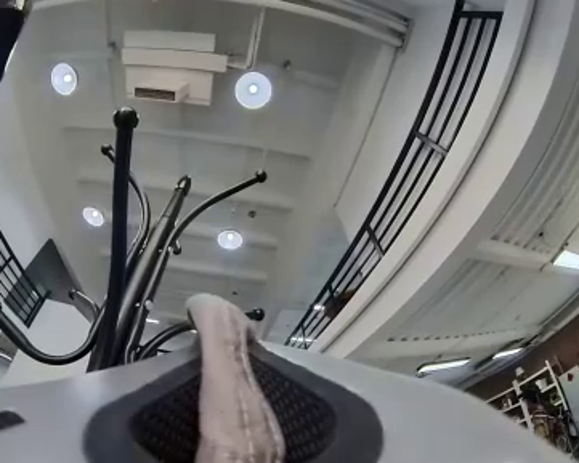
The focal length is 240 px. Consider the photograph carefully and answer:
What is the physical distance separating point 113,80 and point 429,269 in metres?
4.795

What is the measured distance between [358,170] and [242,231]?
2.846 meters

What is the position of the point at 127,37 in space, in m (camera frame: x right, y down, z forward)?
(-2.190, -2.842, 2.393)

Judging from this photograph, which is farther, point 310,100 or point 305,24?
point 310,100

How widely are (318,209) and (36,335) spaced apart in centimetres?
667.4

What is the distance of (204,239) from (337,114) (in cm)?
385.5

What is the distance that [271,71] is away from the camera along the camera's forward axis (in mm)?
3333

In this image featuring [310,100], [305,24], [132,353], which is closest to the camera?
[132,353]

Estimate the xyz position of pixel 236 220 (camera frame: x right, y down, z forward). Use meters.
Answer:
(-1.146, -0.246, 5.203)

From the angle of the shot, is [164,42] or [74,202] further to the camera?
[74,202]

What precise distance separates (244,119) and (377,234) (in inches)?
108.16

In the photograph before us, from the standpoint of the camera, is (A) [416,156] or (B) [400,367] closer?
(A) [416,156]

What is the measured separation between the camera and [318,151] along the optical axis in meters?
4.352

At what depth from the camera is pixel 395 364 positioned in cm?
369.3

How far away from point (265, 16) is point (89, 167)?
4.138 meters

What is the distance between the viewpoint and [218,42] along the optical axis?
110.27 inches

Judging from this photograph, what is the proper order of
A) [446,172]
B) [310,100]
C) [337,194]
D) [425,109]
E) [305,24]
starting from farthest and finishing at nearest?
[337,194]
[310,100]
[305,24]
[425,109]
[446,172]

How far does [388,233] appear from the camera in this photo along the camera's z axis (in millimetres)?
2875

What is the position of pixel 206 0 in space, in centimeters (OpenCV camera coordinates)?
(-96.2, -313.7, 236.7)

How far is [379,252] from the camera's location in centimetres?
293.8

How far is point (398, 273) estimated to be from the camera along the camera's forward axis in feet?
7.624

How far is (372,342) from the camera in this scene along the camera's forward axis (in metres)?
2.728

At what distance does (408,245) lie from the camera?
2157mm
